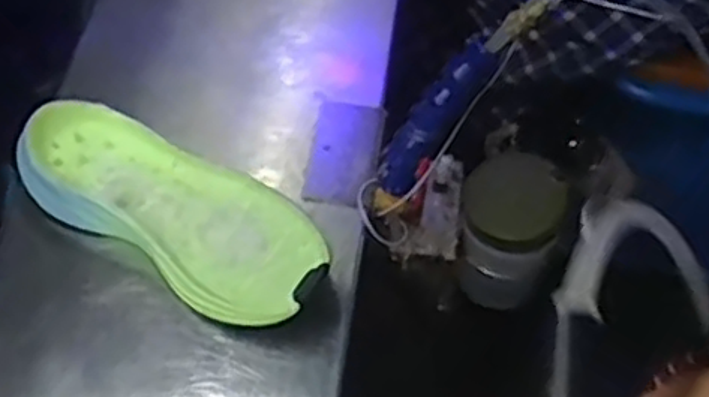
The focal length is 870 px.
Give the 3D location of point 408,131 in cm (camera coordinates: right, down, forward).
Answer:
(3.4, -4.2, 54.3)

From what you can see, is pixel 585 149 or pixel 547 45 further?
pixel 585 149

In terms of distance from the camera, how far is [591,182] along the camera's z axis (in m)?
1.199

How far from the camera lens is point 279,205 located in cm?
56.8

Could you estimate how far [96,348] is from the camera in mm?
542

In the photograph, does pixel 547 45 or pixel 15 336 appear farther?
pixel 547 45

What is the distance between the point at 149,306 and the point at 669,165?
82.2cm

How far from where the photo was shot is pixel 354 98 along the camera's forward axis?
64.8 centimetres

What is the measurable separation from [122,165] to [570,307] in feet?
1.468

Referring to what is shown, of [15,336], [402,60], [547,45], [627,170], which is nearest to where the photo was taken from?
[15,336]

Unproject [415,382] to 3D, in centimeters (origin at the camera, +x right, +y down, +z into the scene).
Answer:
(4.9, 14.8, 70.1)

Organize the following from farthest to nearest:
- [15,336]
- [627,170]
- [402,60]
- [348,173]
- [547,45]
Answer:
[627,170] → [402,60] → [547,45] → [348,173] → [15,336]

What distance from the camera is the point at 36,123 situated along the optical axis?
1.880 feet

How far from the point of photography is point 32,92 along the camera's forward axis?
2.264 feet

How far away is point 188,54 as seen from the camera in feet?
2.218

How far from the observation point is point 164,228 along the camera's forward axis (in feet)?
1.853

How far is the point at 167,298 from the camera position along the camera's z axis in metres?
0.555

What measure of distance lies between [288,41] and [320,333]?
24.7 centimetres

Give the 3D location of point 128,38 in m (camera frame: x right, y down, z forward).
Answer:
(-0.174, -0.123, 0.677)

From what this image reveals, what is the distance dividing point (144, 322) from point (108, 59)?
22.4cm

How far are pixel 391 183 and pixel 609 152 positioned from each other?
745 millimetres

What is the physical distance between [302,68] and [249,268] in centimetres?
19.1

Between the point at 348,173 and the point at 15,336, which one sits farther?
the point at 348,173
